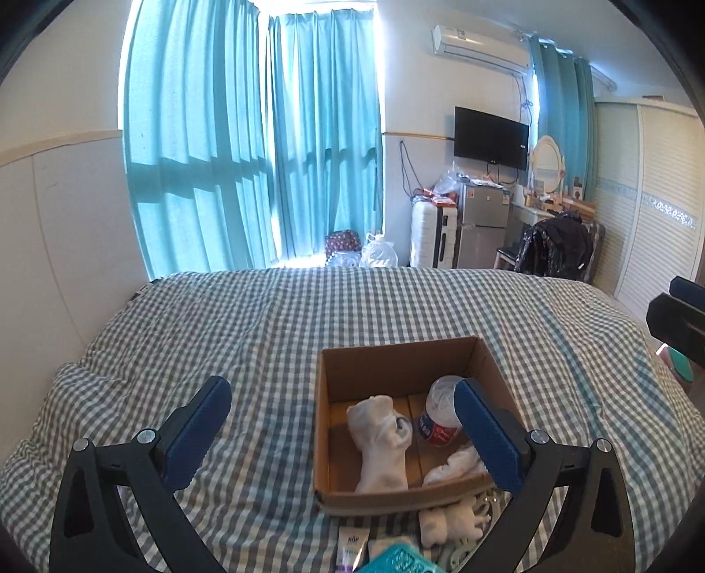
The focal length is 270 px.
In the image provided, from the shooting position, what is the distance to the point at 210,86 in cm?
90.7

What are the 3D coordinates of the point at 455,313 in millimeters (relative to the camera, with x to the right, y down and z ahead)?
(233, 24, 523)

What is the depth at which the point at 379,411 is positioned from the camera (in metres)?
0.292

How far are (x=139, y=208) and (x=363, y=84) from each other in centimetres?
196.3

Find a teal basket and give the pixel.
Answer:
(399, 562)

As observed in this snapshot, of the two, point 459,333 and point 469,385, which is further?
point 459,333

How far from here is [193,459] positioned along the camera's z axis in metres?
0.066

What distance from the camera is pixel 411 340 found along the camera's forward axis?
1.575 feet

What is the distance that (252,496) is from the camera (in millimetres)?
250

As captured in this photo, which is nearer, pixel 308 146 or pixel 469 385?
pixel 469 385

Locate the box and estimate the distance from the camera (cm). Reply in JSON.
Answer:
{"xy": [399, 423], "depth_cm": 29.0}

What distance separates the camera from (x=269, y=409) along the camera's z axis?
37.2cm

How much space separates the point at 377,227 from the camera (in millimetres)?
2302

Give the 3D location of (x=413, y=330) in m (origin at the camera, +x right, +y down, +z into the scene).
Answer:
(0.136, 0.054, 0.499)

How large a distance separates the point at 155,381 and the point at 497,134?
8.327 ft

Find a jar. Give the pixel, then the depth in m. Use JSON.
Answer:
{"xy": [441, 417], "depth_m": 0.276}

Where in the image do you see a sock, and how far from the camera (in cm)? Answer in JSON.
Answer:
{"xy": [381, 445], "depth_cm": 27.1}

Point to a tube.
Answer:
[351,549]

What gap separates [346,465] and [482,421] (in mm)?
275

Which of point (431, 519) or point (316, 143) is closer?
point (431, 519)

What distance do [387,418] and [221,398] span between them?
0.776 ft

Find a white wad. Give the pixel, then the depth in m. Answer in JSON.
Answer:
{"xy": [454, 463], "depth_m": 0.248}

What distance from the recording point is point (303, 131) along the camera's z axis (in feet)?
6.246
